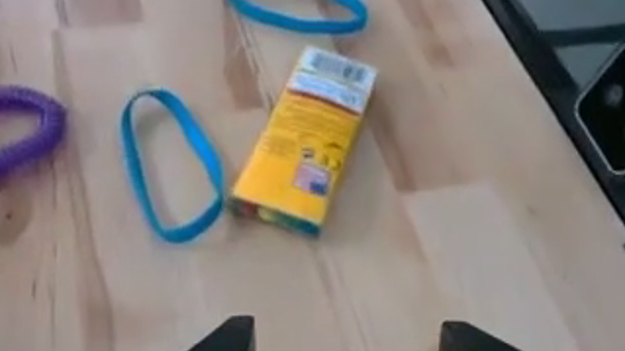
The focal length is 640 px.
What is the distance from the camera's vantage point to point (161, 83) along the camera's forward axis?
289 millimetres

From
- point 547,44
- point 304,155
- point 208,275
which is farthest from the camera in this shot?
point 547,44

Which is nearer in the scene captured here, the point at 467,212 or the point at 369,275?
the point at 369,275

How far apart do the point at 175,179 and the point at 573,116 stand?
187mm

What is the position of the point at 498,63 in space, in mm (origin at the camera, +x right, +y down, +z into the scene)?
(94, -56, 332)

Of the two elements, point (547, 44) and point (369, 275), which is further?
point (547, 44)

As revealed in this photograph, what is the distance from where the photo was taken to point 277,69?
0.30 m

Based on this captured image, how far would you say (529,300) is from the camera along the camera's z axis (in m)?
0.24

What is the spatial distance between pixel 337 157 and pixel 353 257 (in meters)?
0.04

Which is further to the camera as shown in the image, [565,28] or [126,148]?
[565,28]

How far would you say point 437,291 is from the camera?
0.24 m

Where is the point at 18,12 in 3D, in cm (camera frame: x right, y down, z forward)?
(-13.9, -7.6, 30.3)

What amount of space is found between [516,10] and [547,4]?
67.60 inches

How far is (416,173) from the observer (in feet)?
0.91

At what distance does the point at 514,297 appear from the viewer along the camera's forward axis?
9.67 inches

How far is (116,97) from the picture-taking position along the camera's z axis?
11.01 inches

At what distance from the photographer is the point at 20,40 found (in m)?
0.29

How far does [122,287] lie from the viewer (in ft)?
0.73

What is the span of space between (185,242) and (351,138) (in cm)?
8.1

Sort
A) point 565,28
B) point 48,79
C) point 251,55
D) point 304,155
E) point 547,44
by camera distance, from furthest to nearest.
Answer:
1. point 565,28
2. point 547,44
3. point 251,55
4. point 48,79
5. point 304,155

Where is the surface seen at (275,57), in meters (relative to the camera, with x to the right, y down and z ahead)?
(-0.018, -0.055, 0.310)

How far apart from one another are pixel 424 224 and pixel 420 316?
43mm

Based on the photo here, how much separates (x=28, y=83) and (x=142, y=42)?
55 millimetres
